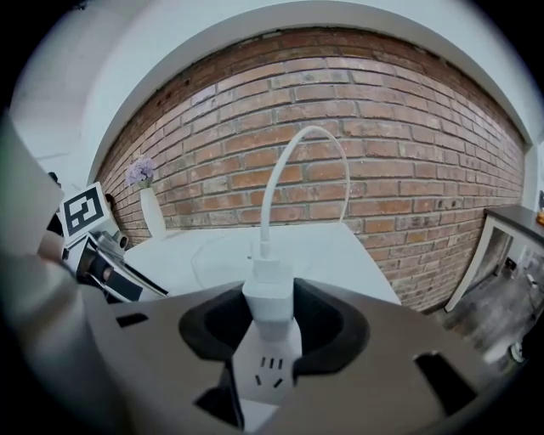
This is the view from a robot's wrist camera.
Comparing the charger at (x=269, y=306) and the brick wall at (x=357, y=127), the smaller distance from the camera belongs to the charger.
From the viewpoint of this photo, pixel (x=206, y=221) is 48.2cm away.
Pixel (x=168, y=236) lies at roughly 46.0cm from the camera.
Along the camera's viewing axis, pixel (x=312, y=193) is 36.9cm out.
